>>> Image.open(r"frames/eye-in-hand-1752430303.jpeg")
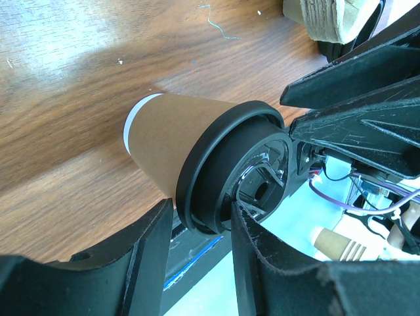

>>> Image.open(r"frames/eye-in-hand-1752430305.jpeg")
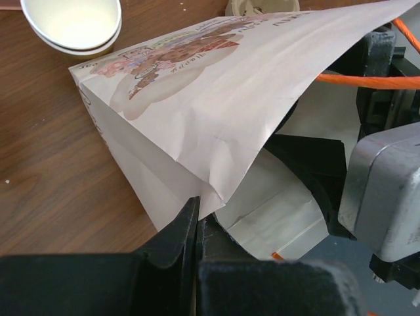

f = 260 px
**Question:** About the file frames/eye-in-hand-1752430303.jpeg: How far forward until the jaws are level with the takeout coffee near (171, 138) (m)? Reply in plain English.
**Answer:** 0.027 metres along the approach axis.

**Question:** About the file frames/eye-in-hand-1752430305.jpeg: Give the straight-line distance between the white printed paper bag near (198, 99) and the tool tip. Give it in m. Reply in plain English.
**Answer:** Something like 0.058 metres.

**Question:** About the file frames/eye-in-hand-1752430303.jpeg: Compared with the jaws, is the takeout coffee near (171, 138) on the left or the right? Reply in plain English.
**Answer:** Left, I think.

